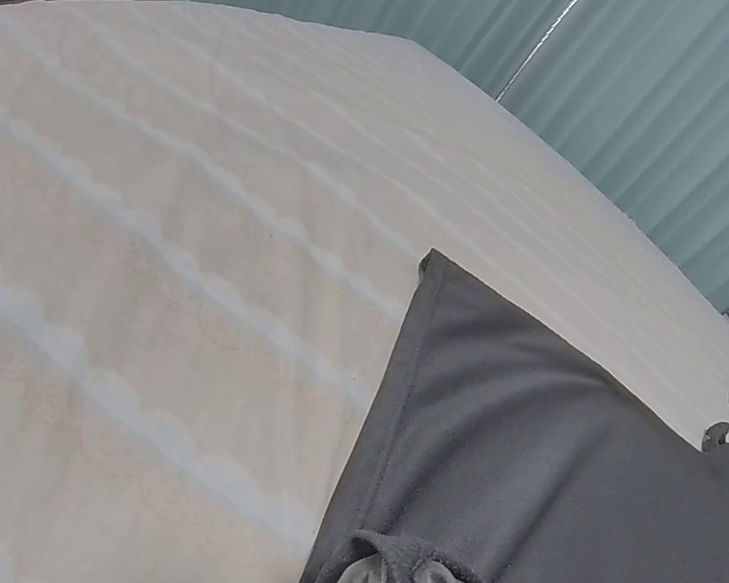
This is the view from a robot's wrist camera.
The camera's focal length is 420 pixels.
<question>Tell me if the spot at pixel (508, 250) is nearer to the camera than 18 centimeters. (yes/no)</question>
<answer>no</answer>
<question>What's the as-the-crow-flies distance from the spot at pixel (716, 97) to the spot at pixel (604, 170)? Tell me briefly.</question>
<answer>~52.3 centimeters</answer>
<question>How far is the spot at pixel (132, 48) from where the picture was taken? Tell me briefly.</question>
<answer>Depth: 34.4 centimeters.</answer>
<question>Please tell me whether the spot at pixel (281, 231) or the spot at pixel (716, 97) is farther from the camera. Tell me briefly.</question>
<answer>The spot at pixel (716, 97) is the more distant one.</answer>
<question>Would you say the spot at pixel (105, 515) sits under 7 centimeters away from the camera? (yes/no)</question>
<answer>no</answer>
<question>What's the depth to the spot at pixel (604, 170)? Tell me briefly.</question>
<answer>About 149.1 centimeters from the camera.</answer>
